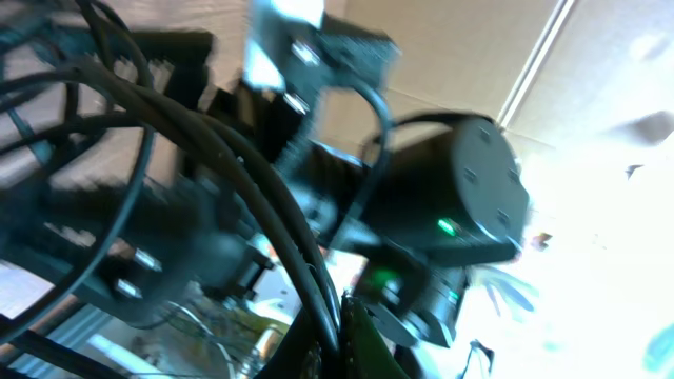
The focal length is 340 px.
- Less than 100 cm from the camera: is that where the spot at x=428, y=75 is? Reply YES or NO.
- YES
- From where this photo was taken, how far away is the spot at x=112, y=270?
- 12.3 cm
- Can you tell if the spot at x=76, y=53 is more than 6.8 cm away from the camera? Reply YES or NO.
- YES
